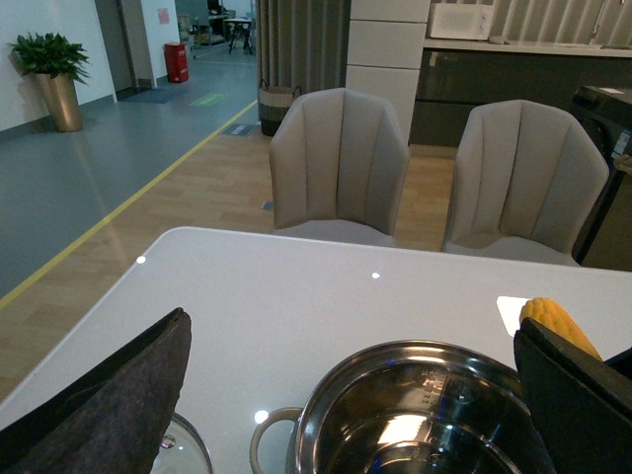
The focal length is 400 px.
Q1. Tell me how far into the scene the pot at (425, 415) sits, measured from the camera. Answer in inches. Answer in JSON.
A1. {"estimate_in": 15.5}

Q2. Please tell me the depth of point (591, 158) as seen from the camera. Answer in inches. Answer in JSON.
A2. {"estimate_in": 45.4}

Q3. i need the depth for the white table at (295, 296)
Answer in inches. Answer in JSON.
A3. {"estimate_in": 26.7}

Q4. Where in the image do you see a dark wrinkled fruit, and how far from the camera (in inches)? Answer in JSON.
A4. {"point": null, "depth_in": null}

